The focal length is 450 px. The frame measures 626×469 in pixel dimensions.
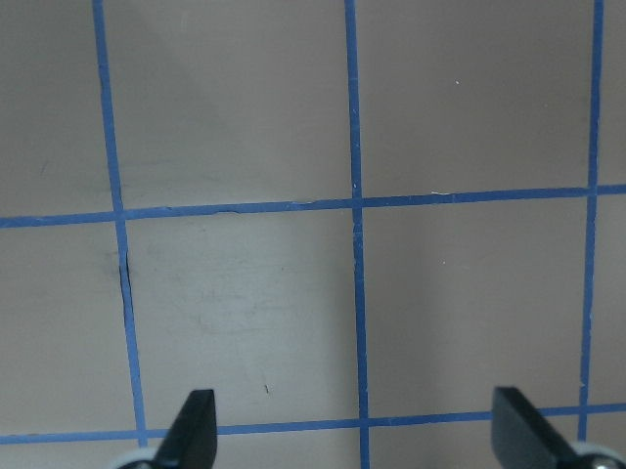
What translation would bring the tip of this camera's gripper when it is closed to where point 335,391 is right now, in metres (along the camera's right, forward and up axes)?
(0.007, 0.326, -0.111)

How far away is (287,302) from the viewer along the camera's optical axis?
18.62 inches

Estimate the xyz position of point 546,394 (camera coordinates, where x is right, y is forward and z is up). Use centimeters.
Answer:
(24.9, 49.2, -17.5)

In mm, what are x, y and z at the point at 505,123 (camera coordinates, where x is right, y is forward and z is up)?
(188, 452, 110)

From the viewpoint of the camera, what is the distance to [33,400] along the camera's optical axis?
48.2 cm

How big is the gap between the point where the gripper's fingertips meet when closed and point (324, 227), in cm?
31.0

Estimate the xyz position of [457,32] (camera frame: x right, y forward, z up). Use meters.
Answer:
(0.136, 0.440, 0.196)

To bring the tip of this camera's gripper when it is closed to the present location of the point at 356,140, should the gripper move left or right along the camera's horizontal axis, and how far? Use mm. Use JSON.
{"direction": "right", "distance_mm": 27}

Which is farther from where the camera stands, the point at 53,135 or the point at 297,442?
the point at 297,442

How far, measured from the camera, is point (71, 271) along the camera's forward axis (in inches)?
18.27

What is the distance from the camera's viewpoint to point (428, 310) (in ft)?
1.563

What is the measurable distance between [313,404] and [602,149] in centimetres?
40.0

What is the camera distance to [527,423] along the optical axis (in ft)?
0.398

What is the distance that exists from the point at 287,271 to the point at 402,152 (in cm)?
16.8

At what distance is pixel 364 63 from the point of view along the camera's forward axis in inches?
17.42

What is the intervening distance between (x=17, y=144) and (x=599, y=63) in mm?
582

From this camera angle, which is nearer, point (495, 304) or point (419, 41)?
point (419, 41)

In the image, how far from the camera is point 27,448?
48.9cm

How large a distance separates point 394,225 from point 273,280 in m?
0.138

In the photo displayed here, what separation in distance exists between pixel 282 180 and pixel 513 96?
24.4 cm

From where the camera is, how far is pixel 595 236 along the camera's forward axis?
469 millimetres

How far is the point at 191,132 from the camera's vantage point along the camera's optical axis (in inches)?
17.64

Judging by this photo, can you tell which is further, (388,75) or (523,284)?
(523,284)

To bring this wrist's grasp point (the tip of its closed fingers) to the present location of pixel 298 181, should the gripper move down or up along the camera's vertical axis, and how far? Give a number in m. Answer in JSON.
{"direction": "up", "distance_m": 0.111}

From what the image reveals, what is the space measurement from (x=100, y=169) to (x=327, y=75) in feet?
0.800
